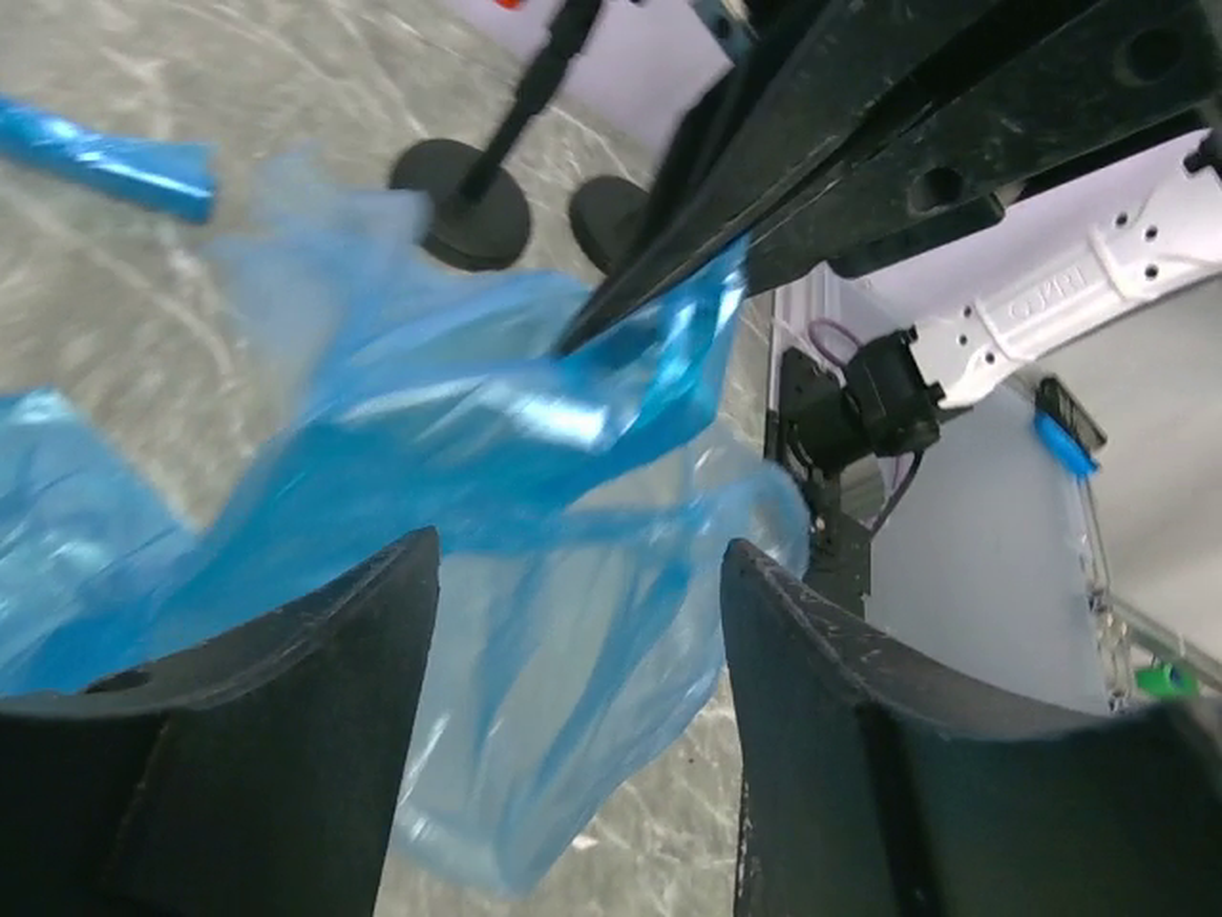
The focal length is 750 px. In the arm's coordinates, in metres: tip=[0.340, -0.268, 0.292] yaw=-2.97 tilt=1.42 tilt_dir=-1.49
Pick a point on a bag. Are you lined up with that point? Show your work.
Bag: pixel (480, 442)
Going straight down, the gripper lands at: (298, 741)
Error right in the image ≈ -0.021 m, after correcting for the viewing angle (in raw pixels, the point is right of the landing spot)
Error up in the image ≈ 0.021 m
Image right, in the arm's axes = (cos(yaw), sin(yaw)) = (cos(-2.97), sin(-2.97)) = (-0.985, -0.171)
Image up, in the arm's axes = (-sin(yaw), cos(yaw)) = (0.171, -0.985)
Move = error right · image right + error up · image up = -0.021 · (-0.985, -0.171) + 0.021 · (0.171, -0.985) = (0.024, -0.017) m
New position = tip + move = (0.340, -0.268) + (0.024, -0.017) = (0.364, -0.285) m
Distance to move = √(0.024² + (-0.017)²) = 0.029 m
Lined up (within 0.02 m)? 0.029 ≥ 0.02, so no
